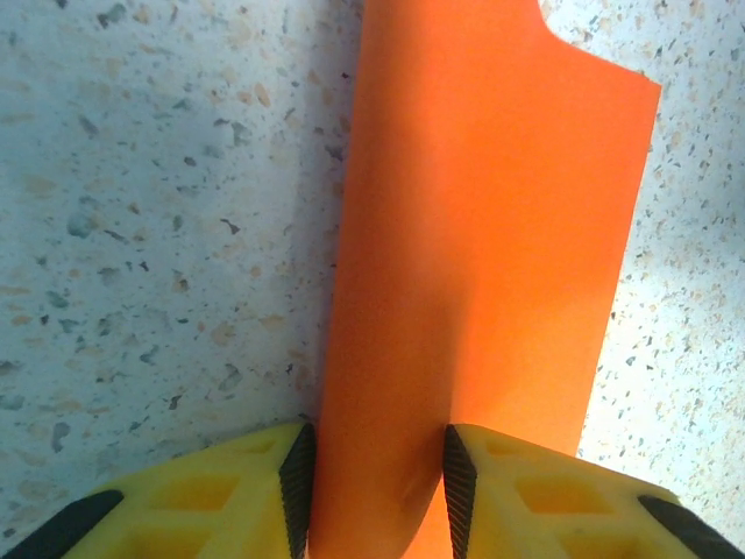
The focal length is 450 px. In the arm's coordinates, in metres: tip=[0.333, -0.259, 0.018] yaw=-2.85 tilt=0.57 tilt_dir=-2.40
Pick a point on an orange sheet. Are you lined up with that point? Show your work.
Orange sheet: pixel (501, 140)
Where the gripper would land: (378, 445)
Gap right in the image: about 0.028 m
Gap up in the image: about 0.061 m
Image right, in the arm's axes = (cos(yaw), sin(yaw)) = (cos(-2.85), sin(-2.85)) = (-0.958, -0.287)
Image up, in the arm's axes = (-sin(yaw), cos(yaw)) = (0.287, -0.958)
Move = gap right * image right + gap up * image up = 0.028 * (-0.958, -0.287) + 0.061 * (0.287, -0.958) = (-0.009, -0.066) m
New position = tip + move = (0.333, -0.259) + (-0.009, -0.066) = (0.324, -0.325) m
Distance to move = sqrt((-0.009)^2 + (-0.066)^2) = 0.067 m
Lined up (within 0.02 m)? 0.067 >= 0.02, so no
